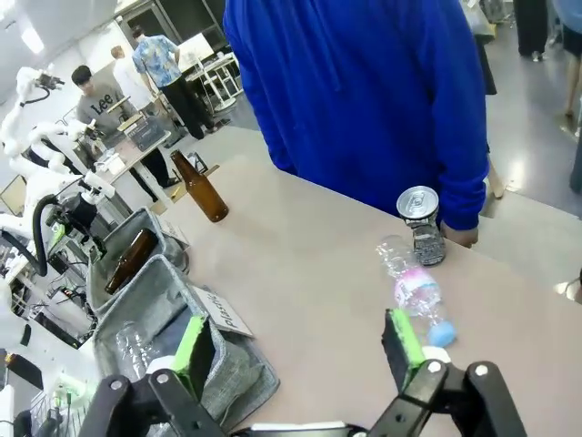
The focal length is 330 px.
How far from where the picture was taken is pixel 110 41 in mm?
4015

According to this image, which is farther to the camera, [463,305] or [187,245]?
[187,245]

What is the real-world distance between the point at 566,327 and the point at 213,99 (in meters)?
5.197

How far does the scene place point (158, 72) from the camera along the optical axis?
12.068ft

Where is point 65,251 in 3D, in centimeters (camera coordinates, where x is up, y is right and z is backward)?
(-17.3, -152.1, -184.5)

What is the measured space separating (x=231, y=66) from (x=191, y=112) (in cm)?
131.5

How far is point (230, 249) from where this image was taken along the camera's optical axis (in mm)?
660

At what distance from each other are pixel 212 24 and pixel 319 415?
616.1cm

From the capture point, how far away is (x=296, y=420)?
0.354 m

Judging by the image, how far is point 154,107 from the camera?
14.140ft

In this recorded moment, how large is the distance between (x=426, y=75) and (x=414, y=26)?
0.083 metres

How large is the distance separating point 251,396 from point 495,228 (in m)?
1.426

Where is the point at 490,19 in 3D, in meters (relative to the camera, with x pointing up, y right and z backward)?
(2.724, 2.635, -3.125)

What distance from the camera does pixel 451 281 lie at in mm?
397

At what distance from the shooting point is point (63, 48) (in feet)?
11.349

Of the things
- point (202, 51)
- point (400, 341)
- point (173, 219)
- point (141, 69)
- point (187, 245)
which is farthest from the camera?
point (202, 51)

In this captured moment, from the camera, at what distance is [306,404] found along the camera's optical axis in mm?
364

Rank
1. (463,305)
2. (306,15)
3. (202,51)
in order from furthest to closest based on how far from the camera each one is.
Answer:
(202,51) > (306,15) > (463,305)

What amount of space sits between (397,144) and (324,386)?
418 millimetres

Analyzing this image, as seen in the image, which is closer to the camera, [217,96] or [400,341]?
[400,341]

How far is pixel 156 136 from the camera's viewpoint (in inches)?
77.98

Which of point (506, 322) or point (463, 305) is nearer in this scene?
point (506, 322)

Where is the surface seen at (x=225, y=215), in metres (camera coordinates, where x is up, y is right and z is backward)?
(0.025, -0.154, -0.763)
